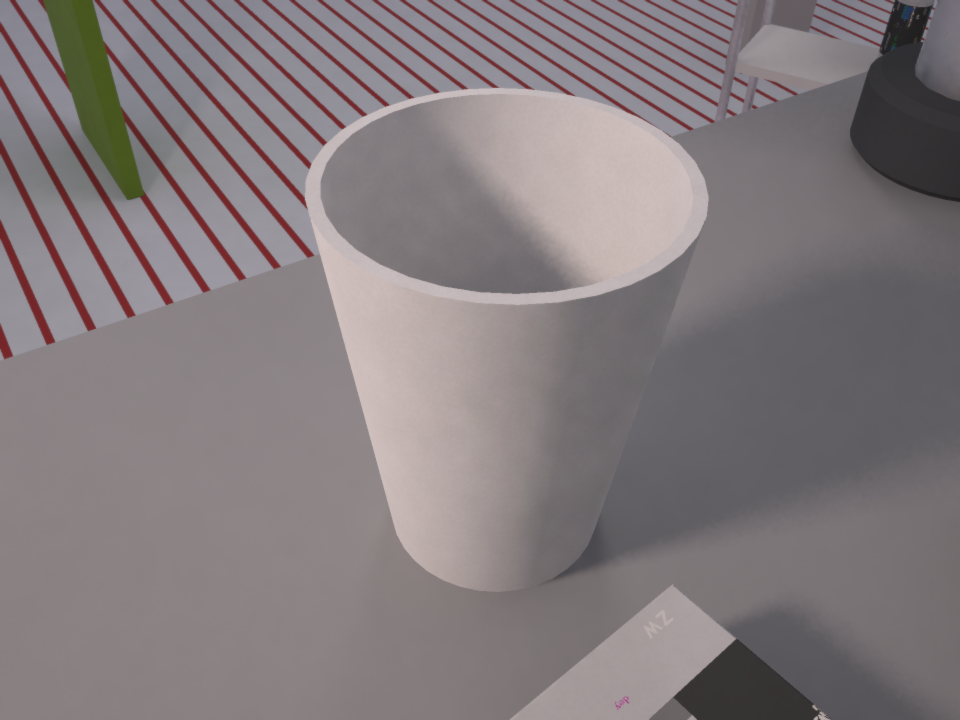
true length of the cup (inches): 4
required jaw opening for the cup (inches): 3
